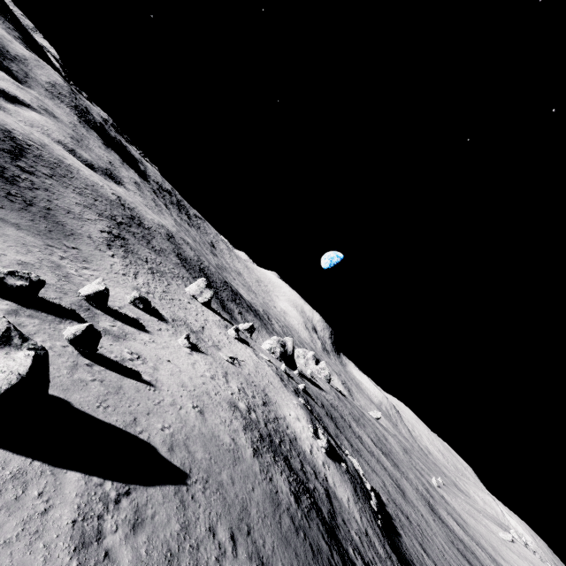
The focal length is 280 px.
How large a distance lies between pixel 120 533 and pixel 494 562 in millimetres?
119507

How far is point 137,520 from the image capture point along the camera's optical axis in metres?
8.48

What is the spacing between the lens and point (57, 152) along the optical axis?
6681 cm

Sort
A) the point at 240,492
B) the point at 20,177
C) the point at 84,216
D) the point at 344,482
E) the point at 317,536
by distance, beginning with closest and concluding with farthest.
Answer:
1. the point at 240,492
2. the point at 317,536
3. the point at 344,482
4. the point at 20,177
5. the point at 84,216

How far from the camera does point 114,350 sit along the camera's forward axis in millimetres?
18109

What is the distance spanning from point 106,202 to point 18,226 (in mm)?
37934

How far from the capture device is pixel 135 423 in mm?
12359

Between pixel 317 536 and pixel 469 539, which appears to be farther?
pixel 469 539

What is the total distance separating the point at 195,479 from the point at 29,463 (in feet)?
20.4

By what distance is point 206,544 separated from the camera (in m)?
9.55

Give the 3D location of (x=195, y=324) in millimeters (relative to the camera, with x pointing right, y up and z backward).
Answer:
(-13496, -6371, -43844)

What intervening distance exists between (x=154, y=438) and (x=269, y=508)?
695cm

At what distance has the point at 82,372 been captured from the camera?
1320cm

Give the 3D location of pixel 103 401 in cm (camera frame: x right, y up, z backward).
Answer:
(-777, -509, -1221)

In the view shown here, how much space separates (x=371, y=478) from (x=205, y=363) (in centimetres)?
3949

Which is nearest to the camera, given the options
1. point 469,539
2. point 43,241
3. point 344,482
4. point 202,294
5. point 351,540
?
point 351,540

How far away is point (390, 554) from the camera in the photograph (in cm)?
2678

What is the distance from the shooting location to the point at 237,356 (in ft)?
138

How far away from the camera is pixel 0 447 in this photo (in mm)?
7668

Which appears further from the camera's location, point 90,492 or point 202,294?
point 202,294

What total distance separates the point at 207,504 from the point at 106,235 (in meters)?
51.4

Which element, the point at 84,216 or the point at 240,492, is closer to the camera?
the point at 240,492

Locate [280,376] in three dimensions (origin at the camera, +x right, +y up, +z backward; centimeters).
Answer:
(-40, -1694, -5138)
